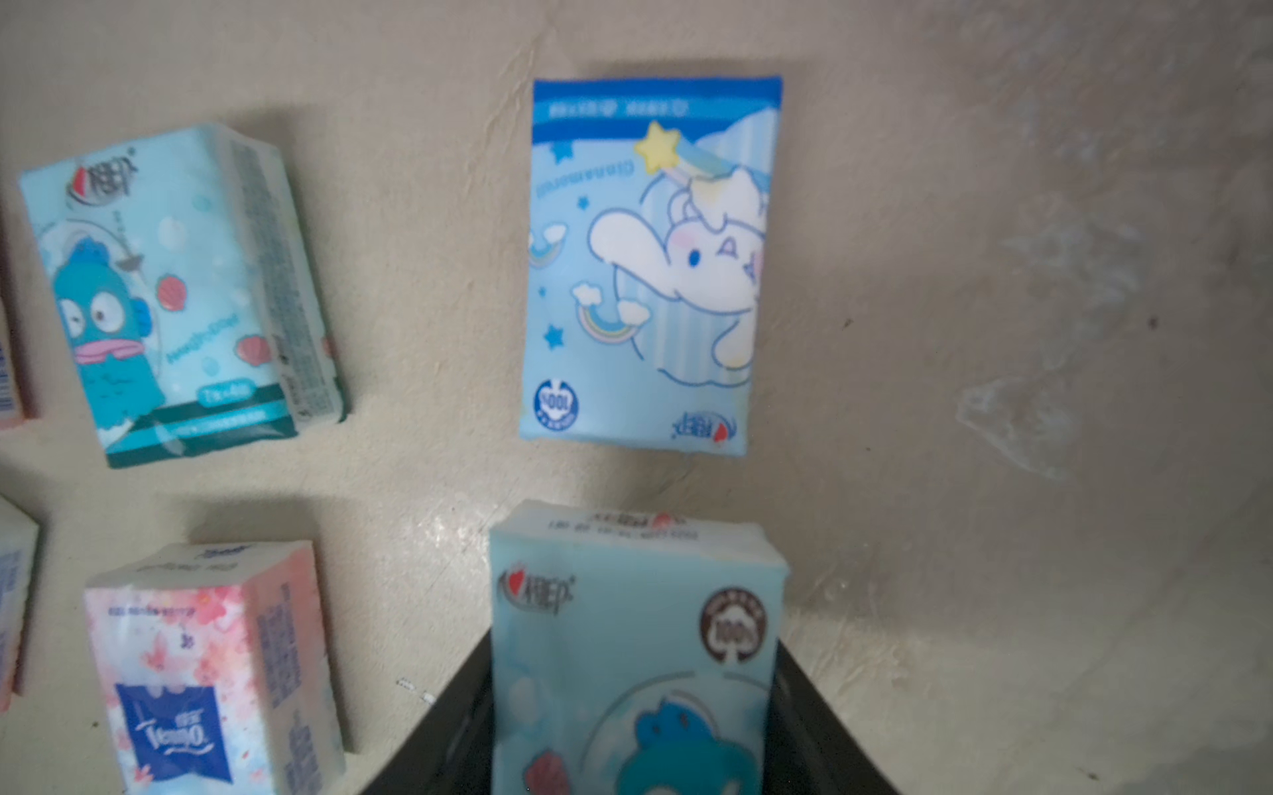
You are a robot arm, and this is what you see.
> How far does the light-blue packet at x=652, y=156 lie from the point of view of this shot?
9 centimeters
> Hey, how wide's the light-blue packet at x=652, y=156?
5 centimeters
